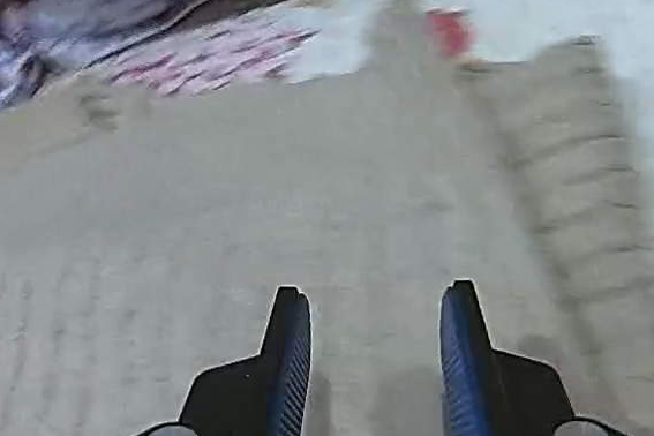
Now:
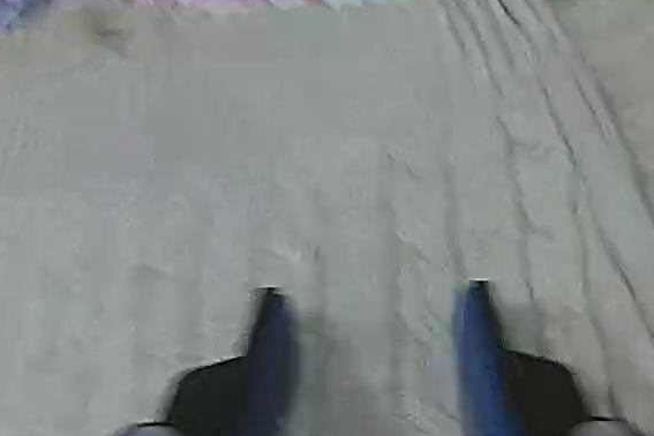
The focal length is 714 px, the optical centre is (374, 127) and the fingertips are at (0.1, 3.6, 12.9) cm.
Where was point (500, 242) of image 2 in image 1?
[425, 281]
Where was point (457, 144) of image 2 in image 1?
[391, 198]
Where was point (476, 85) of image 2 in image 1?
[406, 148]
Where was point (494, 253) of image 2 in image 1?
[422, 290]
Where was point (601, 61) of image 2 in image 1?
[504, 125]
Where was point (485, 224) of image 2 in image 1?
[409, 266]
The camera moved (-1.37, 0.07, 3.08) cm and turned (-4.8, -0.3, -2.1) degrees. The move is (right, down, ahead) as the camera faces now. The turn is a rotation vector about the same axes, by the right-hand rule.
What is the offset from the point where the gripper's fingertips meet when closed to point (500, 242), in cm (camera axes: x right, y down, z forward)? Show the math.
Match in image 1: (425, 281)
Lens distortion: small
Without the rotation = (425, 281) rotated by (4.8, 0.3, 2.1) degrees = (423, 221)
Disparity in x = 423 − 500 = -77 px
Pixels from centre = 423 − 374 = 49 px
Depth = (focal length × move right − pixels from centre × move ahead) / disparity = (714 × (-1.37) − 49 × 3.08) / (-77) = (-978.18 − 150.92) / (-77) = -1129.1 / (-77) = 14.7 cm
Right of the camera = (x − centre x) × depth / focal length = (500 − 374) × 14.7 / 714 = 2.6 cm
Down from the camera = (y − centre y) × depth / focal length = (242 − 127) × 14.7 / 714 = 2.4 cm
Offset = (right, down, depth) − fingertips = (2.6, 2.4, 14.7) − (0.1, 3.6, 12.9) = (2.5, -1.2, 1.8) cm
Between the fingers? no
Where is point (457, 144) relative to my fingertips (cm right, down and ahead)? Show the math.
Match in image 1: (391, 198)
Lens distortion: small
Without the rotation = (391, 198) rotated by (4.8, 0.3, 2.1) degrees = (393, 139)
Disparity in x = 393 − 457 = -64 px
Pixels from centre = 393 − 374 = 19 px
Depth = (focal length × move right − pixels from centre × move ahead) / disparity = (714 × (-1.37) − 19 × 3.08) / (-64) = (-978.18 − 58.52) / (-64) = -1036.7 / (-64) = 16.2 cm
Right of the camera = (x − centre x) × depth / focal length = (457 − 374) × 16.2 / 714 = 1.9 cm
Down from the camera = (y − centre y) × depth / focal length = (144 − 127) × 16.2 / 714 = 0.4 cm
Offset = (right, down, depth) − fingertips = (1.9, 0.4, 16.2) − (0.1, 3.6, 12.9) = (1.8, -3.2, 3.3) cm
Between the fingers? no
